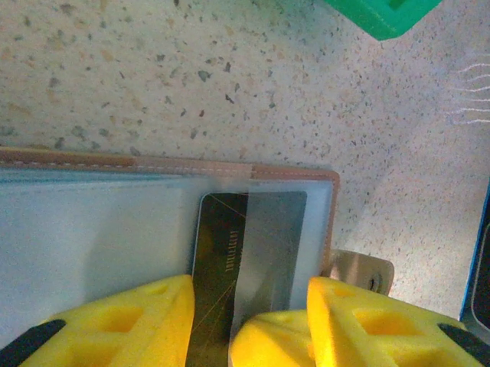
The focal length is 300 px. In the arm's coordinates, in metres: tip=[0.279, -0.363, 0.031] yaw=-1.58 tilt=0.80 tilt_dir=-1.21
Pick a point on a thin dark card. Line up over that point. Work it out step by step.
Thin dark card: at (223, 253)
Where the gripper would land: (223, 276)
Error right in the image ~ 0.000 m
Error up in the image ~ 0.009 m
Image right, in the arm's axes = (cos(yaw), sin(yaw)) = (cos(-1.58), sin(-1.58)) = (-0.009, -1.000)
Image up, in the arm's axes = (-sin(yaw), cos(yaw)) = (1.000, -0.009)
Move = error right * image right + error up * image up = 0.000 * (-0.009, -1.000) + 0.009 * (1.000, -0.009) = (0.009, 0.000) m
Goal = tip + move = (0.279, -0.363) + (0.009, 0.000) = (0.288, -0.363) m
Distance to move = sqrt(0.009**2 + 0.000**2) = 0.009 m
Lined up to begin with (within 0.02 m)? 0.009 < 0.02, so yes
